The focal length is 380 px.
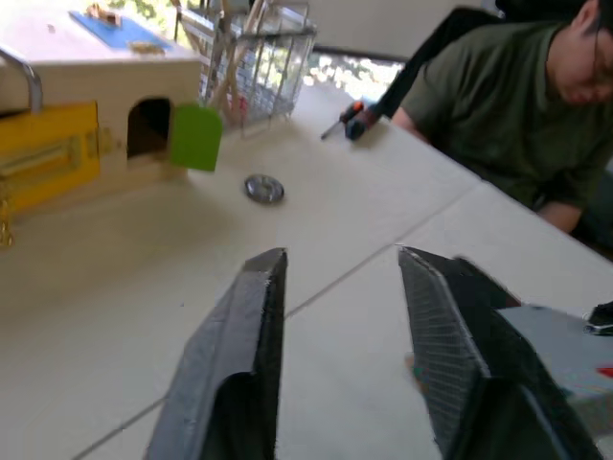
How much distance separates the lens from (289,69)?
453 millimetres

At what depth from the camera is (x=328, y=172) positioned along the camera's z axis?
460 mm

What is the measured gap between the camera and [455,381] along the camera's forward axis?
0.215ft

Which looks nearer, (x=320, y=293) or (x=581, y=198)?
(x=320, y=293)

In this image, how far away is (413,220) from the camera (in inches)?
17.47

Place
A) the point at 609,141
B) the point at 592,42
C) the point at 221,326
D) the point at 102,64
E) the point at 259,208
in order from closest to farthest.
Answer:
the point at 221,326, the point at 102,64, the point at 259,208, the point at 592,42, the point at 609,141

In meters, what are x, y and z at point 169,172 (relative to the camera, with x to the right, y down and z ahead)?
(-0.132, -0.055, 0.361)

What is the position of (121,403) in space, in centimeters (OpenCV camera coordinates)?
(-10.3, 9.7, 20.8)

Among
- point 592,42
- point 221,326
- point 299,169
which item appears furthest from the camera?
point 592,42

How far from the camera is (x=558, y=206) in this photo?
87.7 centimetres

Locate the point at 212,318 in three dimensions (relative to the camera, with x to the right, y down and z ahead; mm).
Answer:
(-17, 17, 70)

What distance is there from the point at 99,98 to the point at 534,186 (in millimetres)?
899

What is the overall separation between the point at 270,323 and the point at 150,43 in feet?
1.059

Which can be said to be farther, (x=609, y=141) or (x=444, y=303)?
(x=609, y=141)

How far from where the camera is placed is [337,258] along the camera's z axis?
0.349 meters

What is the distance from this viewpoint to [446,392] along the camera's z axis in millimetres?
69

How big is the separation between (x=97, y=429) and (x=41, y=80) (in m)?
0.214

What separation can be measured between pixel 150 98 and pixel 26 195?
0.122m

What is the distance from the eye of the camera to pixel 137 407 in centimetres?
20.9

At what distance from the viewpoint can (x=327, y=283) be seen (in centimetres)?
32.0

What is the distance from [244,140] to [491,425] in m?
0.425

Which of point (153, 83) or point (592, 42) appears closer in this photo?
point (153, 83)

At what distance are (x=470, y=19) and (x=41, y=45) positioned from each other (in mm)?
975
